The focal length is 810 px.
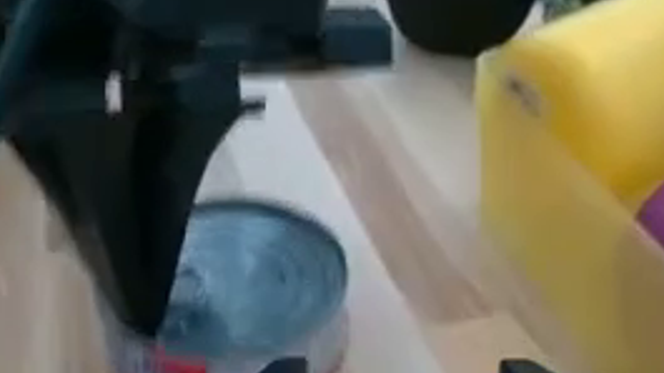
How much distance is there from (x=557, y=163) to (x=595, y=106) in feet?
0.075

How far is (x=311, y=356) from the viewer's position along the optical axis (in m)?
0.256

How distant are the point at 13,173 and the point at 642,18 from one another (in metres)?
0.280

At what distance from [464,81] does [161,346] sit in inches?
11.04

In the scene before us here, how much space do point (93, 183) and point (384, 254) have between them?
0.142 m

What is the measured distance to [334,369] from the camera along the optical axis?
276 millimetres

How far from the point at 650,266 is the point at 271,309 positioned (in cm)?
11.7

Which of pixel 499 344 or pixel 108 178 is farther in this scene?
pixel 499 344

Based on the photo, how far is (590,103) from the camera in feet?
0.913

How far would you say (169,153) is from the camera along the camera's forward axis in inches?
9.67

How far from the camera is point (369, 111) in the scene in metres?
0.442

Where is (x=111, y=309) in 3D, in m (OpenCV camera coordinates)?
(-0.071, 0.039, 0.259)

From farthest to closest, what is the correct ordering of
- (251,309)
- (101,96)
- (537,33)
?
1. (537,33)
2. (251,309)
3. (101,96)

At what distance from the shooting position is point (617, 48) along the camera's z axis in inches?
11.09

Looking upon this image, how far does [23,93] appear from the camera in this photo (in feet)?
0.685

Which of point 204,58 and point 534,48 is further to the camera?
point 534,48

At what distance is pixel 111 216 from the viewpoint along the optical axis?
239 millimetres

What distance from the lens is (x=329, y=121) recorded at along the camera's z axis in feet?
1.421

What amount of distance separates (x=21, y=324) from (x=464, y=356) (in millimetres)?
163

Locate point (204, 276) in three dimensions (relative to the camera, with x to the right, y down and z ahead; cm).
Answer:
(-4.4, 3.1, 27.8)

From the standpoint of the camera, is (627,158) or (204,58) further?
(627,158)

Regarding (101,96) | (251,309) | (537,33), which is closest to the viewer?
(101,96)

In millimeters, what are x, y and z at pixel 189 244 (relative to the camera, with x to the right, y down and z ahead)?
(-51, 21, 289)
